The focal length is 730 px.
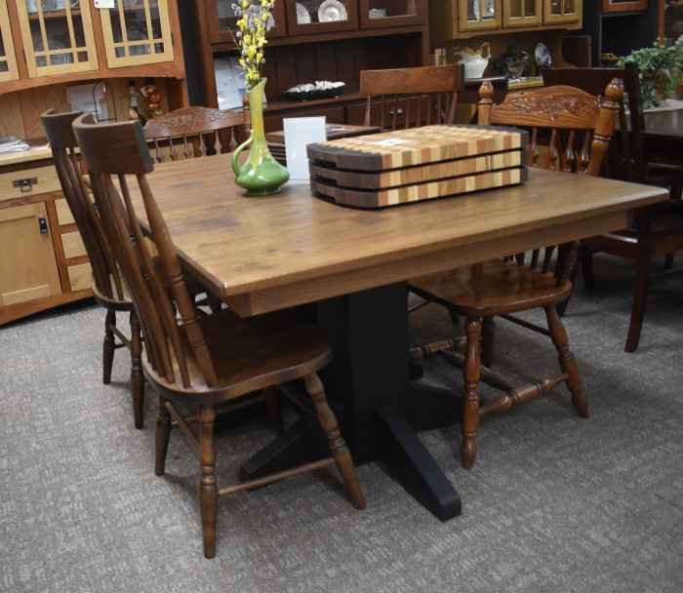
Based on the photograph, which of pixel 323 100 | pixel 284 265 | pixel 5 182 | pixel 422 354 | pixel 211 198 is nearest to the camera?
pixel 284 265

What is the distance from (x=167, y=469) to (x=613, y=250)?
1.67m

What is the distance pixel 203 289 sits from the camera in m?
2.22

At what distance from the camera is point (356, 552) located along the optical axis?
5.17ft

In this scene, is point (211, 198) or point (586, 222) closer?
point (586, 222)

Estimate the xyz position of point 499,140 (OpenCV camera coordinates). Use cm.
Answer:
(34, -34, 157)

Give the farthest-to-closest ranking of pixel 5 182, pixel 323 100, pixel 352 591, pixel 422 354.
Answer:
pixel 323 100
pixel 5 182
pixel 422 354
pixel 352 591

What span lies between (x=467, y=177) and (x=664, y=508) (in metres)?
0.87

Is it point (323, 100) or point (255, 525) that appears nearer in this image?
point (255, 525)

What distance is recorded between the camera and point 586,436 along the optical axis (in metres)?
1.98

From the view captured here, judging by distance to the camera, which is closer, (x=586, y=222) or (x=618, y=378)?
(x=586, y=222)

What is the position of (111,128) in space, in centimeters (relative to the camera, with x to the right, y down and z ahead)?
(-39, -29, 125)

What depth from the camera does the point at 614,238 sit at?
8.36 feet

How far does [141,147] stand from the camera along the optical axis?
1231 mm

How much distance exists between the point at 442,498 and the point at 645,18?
4620mm

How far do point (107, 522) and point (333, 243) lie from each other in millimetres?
933

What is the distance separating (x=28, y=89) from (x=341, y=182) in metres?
2.47

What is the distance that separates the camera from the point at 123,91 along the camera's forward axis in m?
3.65

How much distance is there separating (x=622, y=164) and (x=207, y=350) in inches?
87.8

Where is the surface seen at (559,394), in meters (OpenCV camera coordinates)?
(0.66, 0.30, 2.21)

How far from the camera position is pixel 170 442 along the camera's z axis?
2096mm

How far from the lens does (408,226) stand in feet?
4.64

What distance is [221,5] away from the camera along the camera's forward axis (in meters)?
3.55
